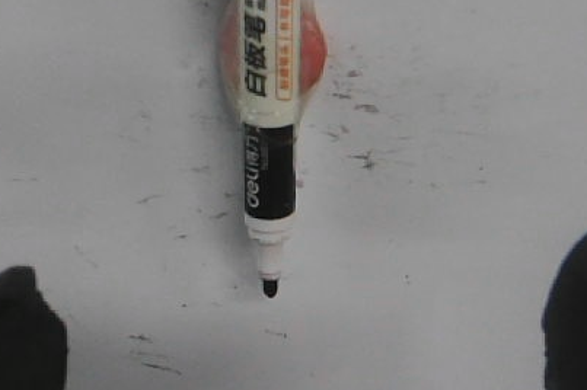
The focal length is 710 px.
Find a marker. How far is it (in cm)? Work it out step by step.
Pixel: (273, 48)
Edge pixels: (222, 70), (321, 70)
Span in pixels = 321 - 222 = 99 px
Physical span ≈ 2.7 cm
Depth = focal length × physical span / span in pixels = 710 × 2.7 / 99 = 19.4 cm
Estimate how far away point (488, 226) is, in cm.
22.3
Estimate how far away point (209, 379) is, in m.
0.249
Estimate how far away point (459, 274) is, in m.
0.229
